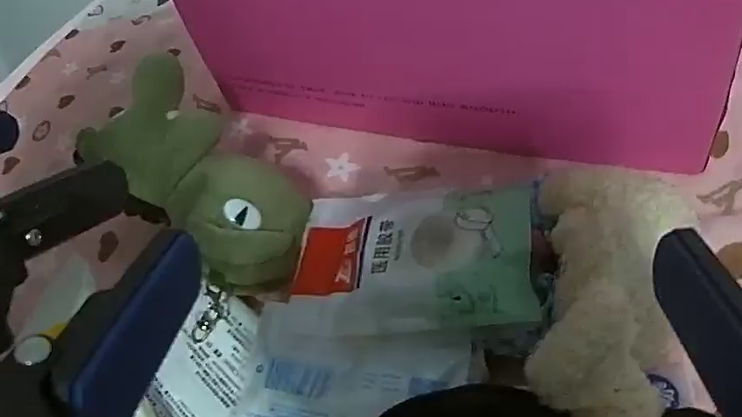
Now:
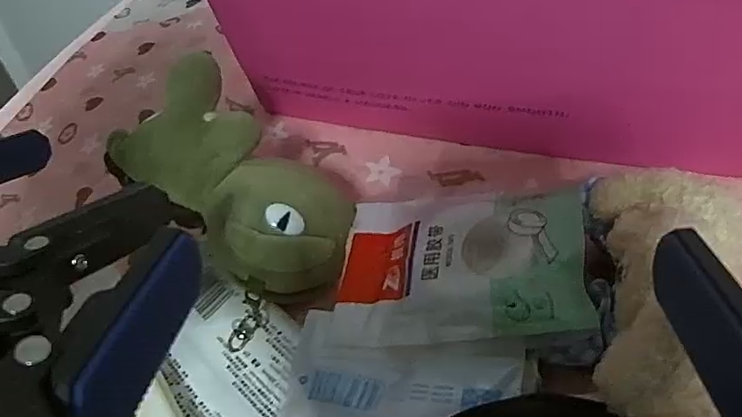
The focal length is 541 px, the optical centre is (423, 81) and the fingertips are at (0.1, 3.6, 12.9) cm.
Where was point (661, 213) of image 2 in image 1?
[603, 210]
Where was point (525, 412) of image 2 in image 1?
[464, 401]
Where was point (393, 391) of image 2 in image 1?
[344, 379]
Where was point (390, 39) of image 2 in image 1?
[348, 39]
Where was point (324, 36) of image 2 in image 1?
[285, 35]
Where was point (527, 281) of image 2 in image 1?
[472, 275]
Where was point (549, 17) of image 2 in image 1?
[502, 19]
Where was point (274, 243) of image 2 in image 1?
[233, 237]
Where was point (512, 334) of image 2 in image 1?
[457, 325]
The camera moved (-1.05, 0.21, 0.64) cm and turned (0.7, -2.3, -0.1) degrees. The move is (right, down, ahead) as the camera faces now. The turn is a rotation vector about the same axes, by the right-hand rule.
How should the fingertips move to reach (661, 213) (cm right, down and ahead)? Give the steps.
In image 1: (603, 210)
Lens distortion: too large to triangulate
Depth by eye ≈ 16.1 cm
Right of the camera ≈ 7.8 cm
Down from the camera ≈ 4.3 cm
Offset = (right, down, depth) - fingertips = (7.8, 4.3, 16.1) - (0.1, 3.6, 12.9) = (7.7, 0.7, 3.2) cm
Between the fingers? no
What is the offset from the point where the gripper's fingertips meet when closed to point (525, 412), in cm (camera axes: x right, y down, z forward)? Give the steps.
In image 1: (464, 401)
Lens distortion: too large to triangulate
Depth by eye ≈ 12.3 cm
Right of the camera ≈ 2.7 cm
Down from the camera ≈ 8.9 cm
Offset = (right, down, depth) - fingertips = (2.7, 8.9, 12.3) - (0.1, 3.6, 12.9) = (2.6, 5.3, -0.6) cm
Between the fingers? no
